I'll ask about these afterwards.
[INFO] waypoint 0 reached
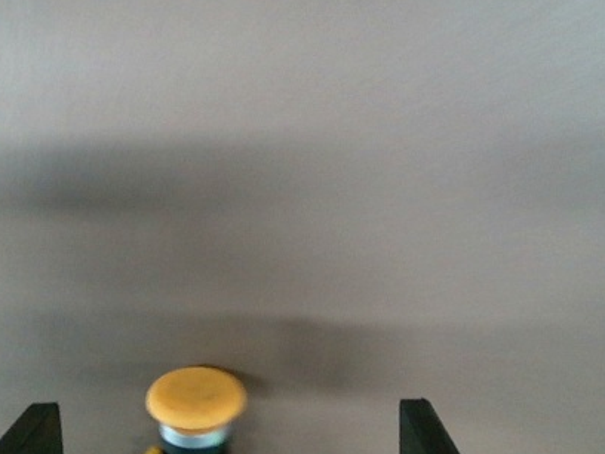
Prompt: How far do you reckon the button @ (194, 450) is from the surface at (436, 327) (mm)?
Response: 113 millimetres.

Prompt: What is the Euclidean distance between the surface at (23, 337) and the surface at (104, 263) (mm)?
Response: 59 millimetres.

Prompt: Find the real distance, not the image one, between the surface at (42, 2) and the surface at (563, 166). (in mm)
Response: 215 millimetres.

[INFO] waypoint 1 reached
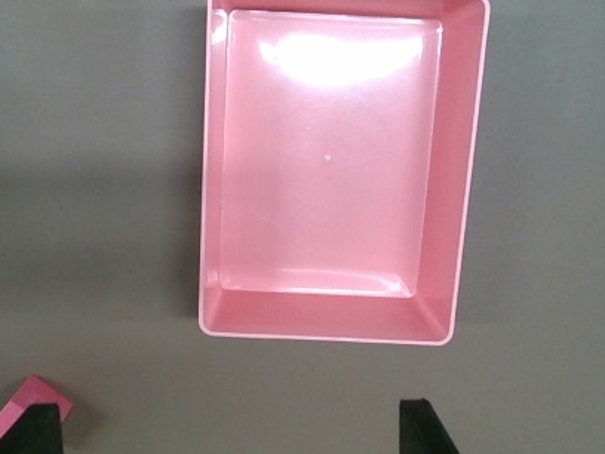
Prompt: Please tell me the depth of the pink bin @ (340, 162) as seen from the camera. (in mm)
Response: 611 millimetres.

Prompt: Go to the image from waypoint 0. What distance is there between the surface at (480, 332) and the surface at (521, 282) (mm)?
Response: 26 millimetres.

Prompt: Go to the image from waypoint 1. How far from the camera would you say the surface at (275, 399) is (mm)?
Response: 676 millimetres.

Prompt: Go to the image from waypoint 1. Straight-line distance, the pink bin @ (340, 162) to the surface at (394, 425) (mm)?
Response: 319 millimetres.

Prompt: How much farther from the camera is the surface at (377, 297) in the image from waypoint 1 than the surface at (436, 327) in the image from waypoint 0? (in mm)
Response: 412 millimetres.

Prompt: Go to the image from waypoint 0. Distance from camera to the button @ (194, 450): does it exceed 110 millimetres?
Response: Yes.

